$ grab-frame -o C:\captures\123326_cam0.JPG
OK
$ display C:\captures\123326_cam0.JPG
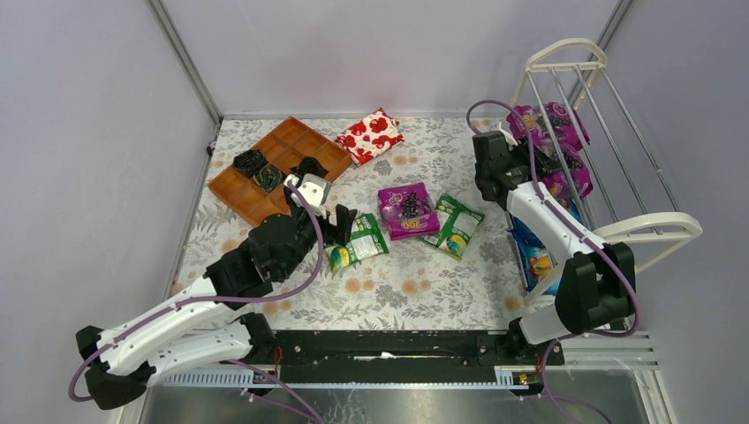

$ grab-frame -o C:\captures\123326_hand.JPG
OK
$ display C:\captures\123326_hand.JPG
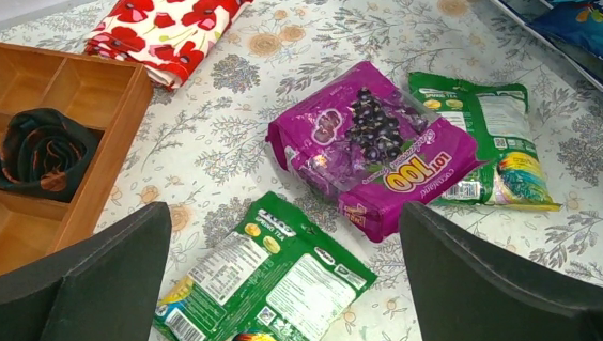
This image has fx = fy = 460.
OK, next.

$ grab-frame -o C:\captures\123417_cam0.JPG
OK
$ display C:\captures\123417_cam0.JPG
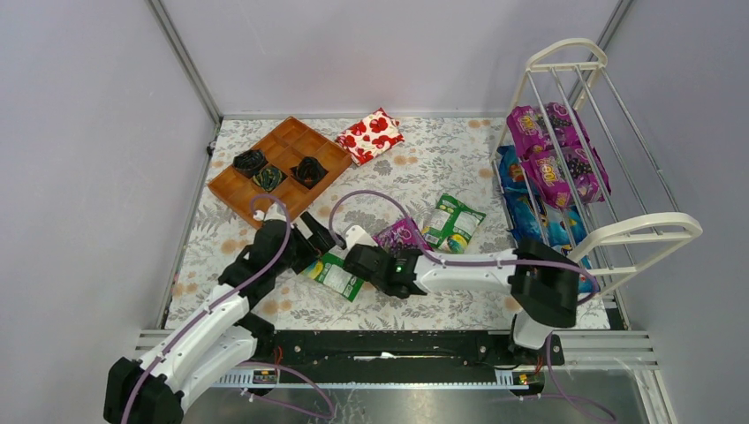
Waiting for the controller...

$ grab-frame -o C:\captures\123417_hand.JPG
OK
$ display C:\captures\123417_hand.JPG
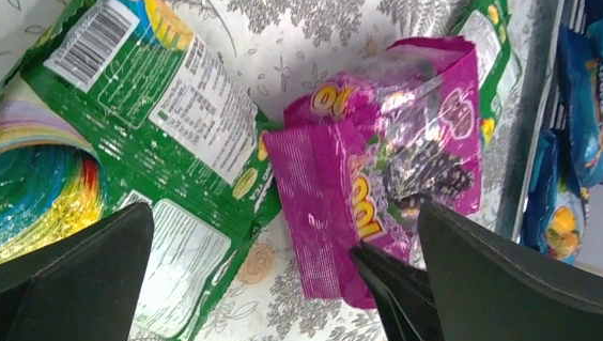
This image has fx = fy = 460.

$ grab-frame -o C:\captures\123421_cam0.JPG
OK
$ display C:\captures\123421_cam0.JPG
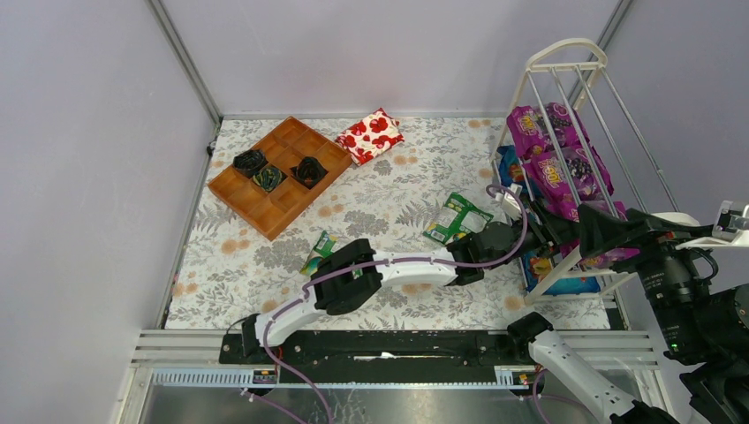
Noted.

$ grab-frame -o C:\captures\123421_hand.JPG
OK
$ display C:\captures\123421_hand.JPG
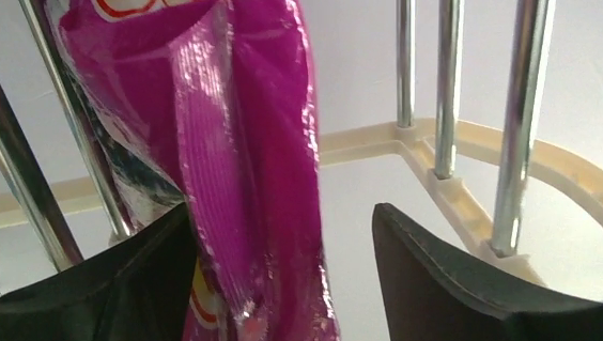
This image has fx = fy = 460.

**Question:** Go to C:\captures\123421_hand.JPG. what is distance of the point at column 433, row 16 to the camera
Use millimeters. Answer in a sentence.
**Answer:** The distance between the lens and the point at column 433, row 16 is 361 mm.

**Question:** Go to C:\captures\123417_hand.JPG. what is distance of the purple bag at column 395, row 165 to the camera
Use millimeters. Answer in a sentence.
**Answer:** The purple bag at column 395, row 165 is at a depth of 283 mm.

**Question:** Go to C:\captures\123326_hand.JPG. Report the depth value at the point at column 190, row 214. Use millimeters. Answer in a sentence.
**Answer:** As far as I can tell, the point at column 190, row 214 is 456 mm from the camera.

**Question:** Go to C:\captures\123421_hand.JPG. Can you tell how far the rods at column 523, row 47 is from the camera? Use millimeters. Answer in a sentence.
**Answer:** The camera depth at the rods at column 523, row 47 is 144 mm.

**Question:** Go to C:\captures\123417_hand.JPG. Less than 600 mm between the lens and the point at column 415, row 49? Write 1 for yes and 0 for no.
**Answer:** 1

